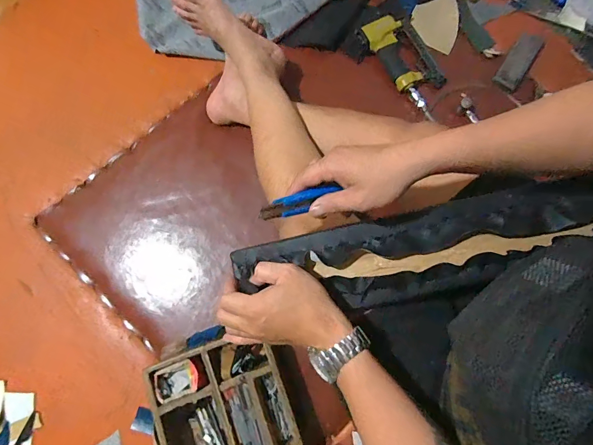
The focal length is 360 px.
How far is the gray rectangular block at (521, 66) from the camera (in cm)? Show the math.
Opposite edges: (534, 34), (502, 88)
Physical size ≈ 14.0 cm
Apparent size = √((534 − 502)² + (88 − 34)²) = 63 px
Depth = focal length × physical size ÷ apparent size = 360 × 14.0 ÷ 63 = 80.0 cm
